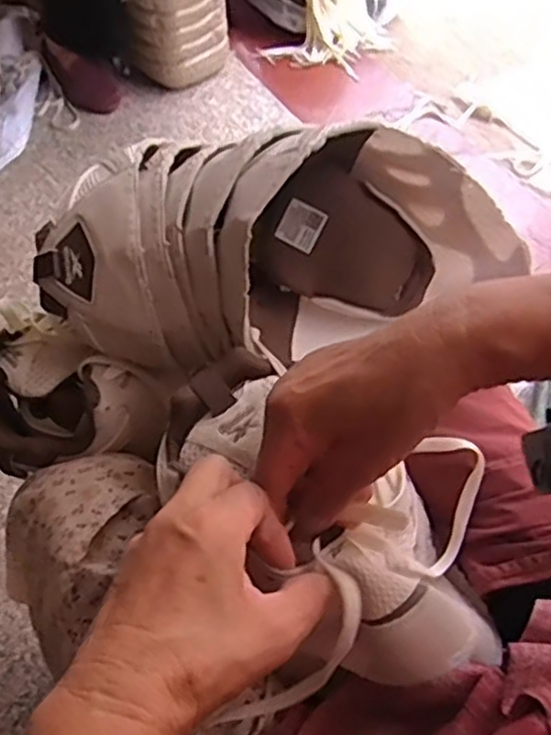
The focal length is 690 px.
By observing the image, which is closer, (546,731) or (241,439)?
(546,731)

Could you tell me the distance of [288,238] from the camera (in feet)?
1.514

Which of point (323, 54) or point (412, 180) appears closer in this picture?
point (412, 180)

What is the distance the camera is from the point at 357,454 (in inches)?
11.97

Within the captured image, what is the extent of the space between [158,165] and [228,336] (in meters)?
0.113

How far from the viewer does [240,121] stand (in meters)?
1.428

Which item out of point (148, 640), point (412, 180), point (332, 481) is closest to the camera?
point (148, 640)

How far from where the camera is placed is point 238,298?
0.410 m

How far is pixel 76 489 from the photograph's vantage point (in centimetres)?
41.4

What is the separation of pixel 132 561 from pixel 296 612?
0.232ft

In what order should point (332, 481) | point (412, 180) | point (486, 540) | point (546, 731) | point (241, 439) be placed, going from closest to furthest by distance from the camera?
point (546, 731) → point (332, 481) → point (241, 439) → point (486, 540) → point (412, 180)

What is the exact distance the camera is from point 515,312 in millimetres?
282

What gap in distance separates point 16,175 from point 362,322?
3.570ft

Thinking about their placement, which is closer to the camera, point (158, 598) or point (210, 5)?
point (158, 598)

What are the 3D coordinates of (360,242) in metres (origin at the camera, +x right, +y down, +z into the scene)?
(0.054, -0.077, 0.461)

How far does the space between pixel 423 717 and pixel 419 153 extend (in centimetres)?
32.4

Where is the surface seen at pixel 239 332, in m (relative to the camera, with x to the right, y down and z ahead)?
(-0.022, -0.019, 0.417)

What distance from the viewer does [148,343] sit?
437mm

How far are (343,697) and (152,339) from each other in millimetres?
238

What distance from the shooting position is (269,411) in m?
0.316

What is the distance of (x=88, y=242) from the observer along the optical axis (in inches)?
16.58

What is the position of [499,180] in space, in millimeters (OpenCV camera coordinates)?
(389, -318, 1284)

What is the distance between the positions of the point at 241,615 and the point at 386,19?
164.7cm
